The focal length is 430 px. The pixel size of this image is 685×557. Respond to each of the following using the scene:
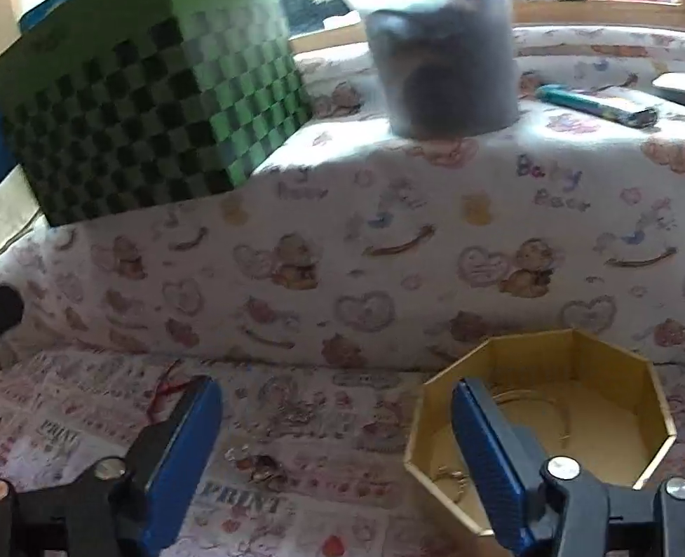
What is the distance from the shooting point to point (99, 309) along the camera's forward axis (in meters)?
0.330

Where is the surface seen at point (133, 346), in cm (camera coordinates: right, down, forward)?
(-18.5, 6.1, 34.6)

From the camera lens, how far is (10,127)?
8.53 inches

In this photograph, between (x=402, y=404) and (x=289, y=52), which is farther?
(x=289, y=52)

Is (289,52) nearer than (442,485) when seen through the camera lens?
No

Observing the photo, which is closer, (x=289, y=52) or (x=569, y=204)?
(x=569, y=204)

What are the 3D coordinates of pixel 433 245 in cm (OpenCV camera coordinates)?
(4.8, -1.7, 22.1)

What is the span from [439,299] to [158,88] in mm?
186

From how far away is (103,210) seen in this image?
0.783 feet

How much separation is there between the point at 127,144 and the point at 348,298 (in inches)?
6.08

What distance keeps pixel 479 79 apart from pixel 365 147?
67 millimetres

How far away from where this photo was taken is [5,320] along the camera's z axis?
13.5 centimetres

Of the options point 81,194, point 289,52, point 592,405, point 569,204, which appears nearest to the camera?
point 569,204

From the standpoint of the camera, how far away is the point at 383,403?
0.251m

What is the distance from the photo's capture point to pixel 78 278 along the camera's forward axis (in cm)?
31.7

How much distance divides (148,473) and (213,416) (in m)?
0.034

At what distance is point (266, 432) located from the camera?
9.86 inches

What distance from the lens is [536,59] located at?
0.789ft

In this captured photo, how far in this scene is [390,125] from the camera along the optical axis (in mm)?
224

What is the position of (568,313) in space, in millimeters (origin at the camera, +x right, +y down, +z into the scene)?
(129, 21, 220)

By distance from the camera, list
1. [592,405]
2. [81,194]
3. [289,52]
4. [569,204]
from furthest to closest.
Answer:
[289,52]
[81,194]
[592,405]
[569,204]

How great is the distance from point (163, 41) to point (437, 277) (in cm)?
18.5

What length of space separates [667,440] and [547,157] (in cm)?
13.5
